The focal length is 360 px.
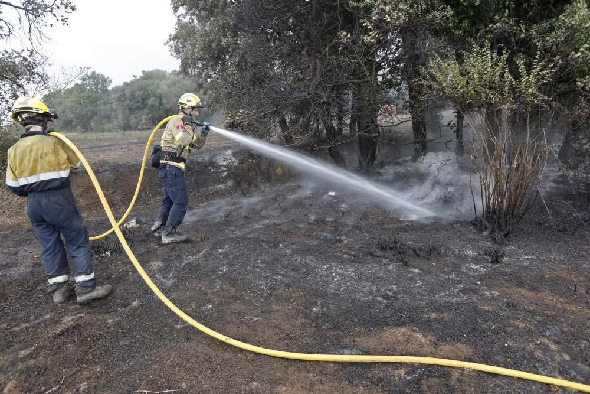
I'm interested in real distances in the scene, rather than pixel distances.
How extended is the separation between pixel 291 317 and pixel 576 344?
2249mm

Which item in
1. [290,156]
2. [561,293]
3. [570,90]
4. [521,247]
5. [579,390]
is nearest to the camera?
[579,390]

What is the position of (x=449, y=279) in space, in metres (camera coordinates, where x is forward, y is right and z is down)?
(3.84, 1.65, 0.89)

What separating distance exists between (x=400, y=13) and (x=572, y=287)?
4.83 m

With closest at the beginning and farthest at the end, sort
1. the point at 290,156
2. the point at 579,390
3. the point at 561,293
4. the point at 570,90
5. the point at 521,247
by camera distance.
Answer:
the point at 579,390, the point at 561,293, the point at 521,247, the point at 570,90, the point at 290,156

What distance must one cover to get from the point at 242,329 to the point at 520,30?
19.4ft

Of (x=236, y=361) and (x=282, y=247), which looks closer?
(x=236, y=361)

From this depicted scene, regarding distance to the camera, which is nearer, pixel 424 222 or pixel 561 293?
pixel 561 293

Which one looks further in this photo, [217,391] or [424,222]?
[424,222]

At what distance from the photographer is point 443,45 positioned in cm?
671

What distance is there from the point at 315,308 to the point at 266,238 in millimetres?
2032

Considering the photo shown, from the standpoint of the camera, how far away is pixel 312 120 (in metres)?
8.29

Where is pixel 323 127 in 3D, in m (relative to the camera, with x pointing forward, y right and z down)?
(8.32, 0.65, -1.62)

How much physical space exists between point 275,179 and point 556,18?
627 cm

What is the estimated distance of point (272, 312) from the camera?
3.38m

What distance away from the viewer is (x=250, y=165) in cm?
899

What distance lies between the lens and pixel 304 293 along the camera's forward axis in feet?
12.0

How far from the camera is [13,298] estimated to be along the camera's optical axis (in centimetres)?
390

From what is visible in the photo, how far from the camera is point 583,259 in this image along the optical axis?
4.16 m

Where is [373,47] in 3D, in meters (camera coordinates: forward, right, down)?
(7.30, 1.59, -3.05)

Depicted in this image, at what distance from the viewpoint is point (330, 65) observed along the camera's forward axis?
765 centimetres

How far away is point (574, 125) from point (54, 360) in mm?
7313

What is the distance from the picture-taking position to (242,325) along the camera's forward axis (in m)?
3.19
